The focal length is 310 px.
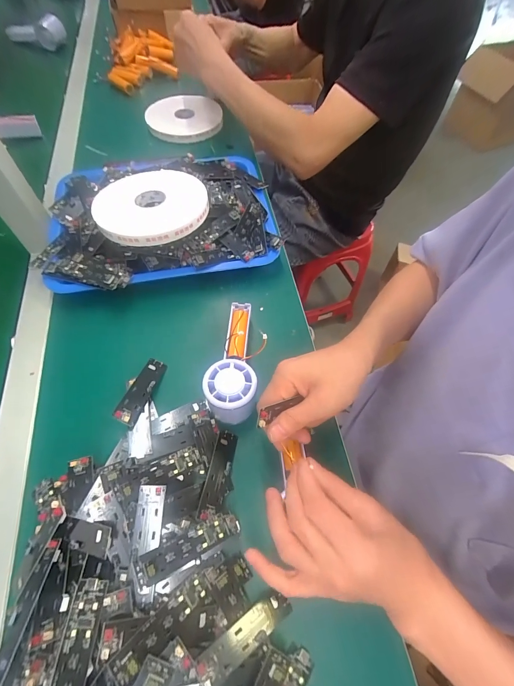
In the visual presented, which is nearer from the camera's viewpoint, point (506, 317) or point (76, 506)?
point (506, 317)

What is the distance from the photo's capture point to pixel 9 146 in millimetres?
618

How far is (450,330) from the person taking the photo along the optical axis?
309 mm

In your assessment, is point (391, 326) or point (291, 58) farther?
point (291, 58)

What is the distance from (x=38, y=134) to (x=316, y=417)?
2.584ft

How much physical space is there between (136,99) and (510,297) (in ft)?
2.814

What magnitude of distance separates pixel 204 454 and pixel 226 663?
0.164 m

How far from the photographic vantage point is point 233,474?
34.6cm

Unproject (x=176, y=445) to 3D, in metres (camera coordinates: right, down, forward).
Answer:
(-0.088, 0.111, 0.338)

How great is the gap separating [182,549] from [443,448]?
256 mm

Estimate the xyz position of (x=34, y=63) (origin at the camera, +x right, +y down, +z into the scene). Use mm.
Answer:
(-636, -800, 888)

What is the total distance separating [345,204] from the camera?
0.806 metres

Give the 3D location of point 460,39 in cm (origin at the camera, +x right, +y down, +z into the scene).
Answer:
(34.2, -50.8, 52.0)

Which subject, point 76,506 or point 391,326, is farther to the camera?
point 391,326

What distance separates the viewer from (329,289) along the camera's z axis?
4.423ft

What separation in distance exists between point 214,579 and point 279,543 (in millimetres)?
85

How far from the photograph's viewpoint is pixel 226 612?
0.895ft

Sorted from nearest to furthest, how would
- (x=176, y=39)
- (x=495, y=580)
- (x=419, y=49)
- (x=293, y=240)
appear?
(x=495, y=580), (x=419, y=49), (x=176, y=39), (x=293, y=240)

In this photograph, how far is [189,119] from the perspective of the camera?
2.170 feet

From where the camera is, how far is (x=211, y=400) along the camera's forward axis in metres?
0.317

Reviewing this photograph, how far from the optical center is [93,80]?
740 millimetres

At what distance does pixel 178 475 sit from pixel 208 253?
287 millimetres

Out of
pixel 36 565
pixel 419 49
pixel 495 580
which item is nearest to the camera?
pixel 36 565
